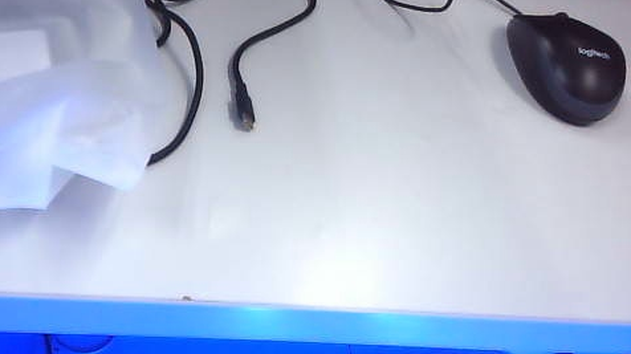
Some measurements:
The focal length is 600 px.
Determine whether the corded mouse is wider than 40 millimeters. yes
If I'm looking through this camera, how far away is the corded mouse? about 360 millimeters
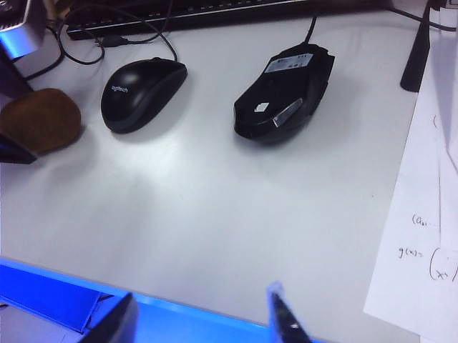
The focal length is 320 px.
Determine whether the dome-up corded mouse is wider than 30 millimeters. yes
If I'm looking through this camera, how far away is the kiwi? about 306 millimeters
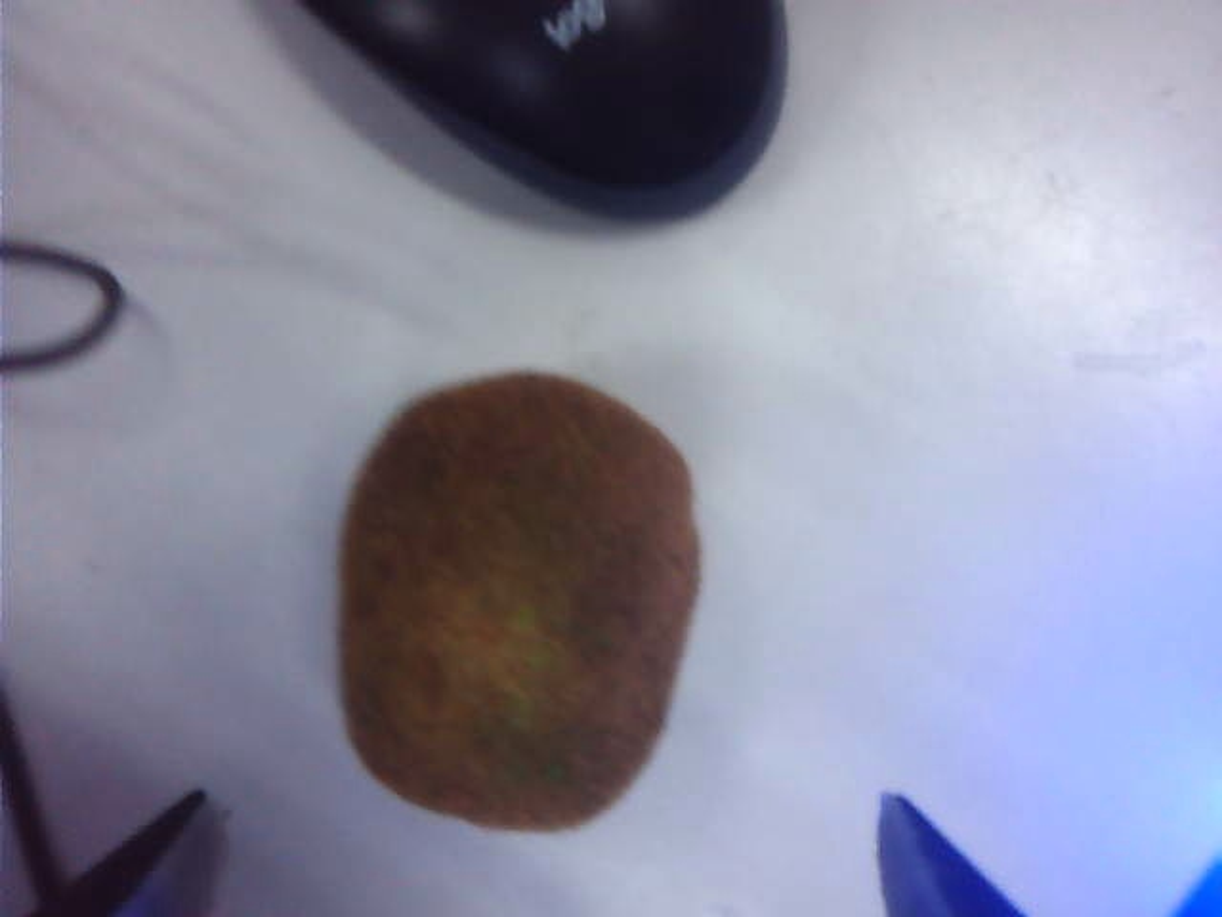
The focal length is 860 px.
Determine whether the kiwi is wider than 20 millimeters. yes
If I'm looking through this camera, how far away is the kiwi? about 115 millimeters
